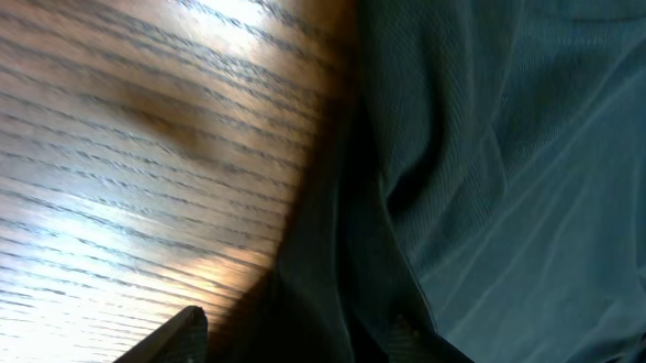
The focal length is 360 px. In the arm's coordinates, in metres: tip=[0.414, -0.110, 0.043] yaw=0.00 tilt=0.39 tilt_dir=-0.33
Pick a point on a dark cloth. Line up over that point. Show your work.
Dark cloth: pixel (503, 168)
Spot straight below the gripper: (250, 219)
Gap right in the image: about 0.109 m
Gap up in the image: about 0.007 m
Image right, in the arm's axes = (cos(yaw), sin(yaw)) = (cos(0.00), sin(0.00)) = (1.000, 0.000)
Image up, in the arm's axes = (-sin(yaw), cos(yaw)) = (0.000, 1.000)
Move = gap right * image right + gap up * image up = 0.109 * (1.000, 0.000) + 0.007 * (0.000, 1.000) = (0.109, 0.007) m
Goal = tip + move = (0.414, -0.110) + (0.109, 0.007) = (0.523, -0.103) m
Distance to move = sqrt(0.109^2 + 0.007^2) = 0.109 m
Lined up before the move (within 0.02 m)? 0.109 >= 0.02, so no
